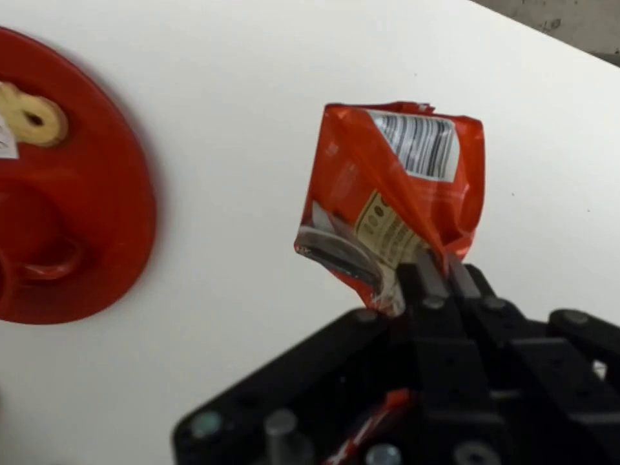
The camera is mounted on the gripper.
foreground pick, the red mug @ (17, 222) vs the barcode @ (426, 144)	The barcode.
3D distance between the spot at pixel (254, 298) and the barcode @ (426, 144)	30.1 centimetres.
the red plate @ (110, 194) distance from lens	40.8 centimetres.
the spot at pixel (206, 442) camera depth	8.3 centimetres.
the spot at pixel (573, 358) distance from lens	9.5 centimetres.
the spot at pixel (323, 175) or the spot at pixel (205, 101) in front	The spot at pixel (323, 175).
